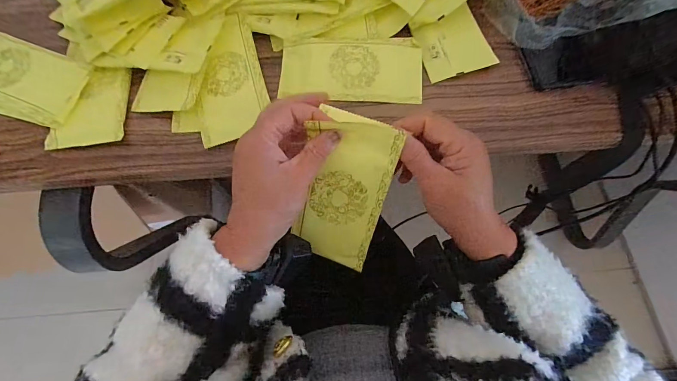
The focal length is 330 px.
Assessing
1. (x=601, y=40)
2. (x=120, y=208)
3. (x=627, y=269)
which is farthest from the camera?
(x=627, y=269)

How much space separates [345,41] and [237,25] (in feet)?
0.445

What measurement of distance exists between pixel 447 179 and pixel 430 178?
13mm

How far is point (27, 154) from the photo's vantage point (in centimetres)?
36.0

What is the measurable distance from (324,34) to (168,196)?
694 mm

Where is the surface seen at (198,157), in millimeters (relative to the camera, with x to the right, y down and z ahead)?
(-157, -38, 366)

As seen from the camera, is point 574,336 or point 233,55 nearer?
point 574,336

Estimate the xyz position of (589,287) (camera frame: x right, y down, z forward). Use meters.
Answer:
(0.915, 0.353, 1.183)

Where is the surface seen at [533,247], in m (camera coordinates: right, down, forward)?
(0.166, 0.048, 0.277)

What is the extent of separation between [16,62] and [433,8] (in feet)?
1.671

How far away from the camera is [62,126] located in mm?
371

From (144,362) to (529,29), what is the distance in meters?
0.513

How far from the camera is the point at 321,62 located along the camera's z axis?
0.398 metres

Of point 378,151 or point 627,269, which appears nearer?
point 378,151

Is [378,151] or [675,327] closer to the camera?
[378,151]

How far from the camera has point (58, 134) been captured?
36.9 cm

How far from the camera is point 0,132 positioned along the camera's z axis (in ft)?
1.235

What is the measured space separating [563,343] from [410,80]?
304 millimetres

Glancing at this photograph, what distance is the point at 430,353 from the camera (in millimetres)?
243

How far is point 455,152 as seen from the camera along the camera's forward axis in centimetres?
26.4

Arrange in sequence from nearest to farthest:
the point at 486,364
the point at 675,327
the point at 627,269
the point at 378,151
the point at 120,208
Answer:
the point at 486,364 < the point at 378,151 < the point at 120,208 < the point at 675,327 < the point at 627,269

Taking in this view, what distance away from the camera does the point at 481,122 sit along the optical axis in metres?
0.392

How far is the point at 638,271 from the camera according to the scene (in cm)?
103.0
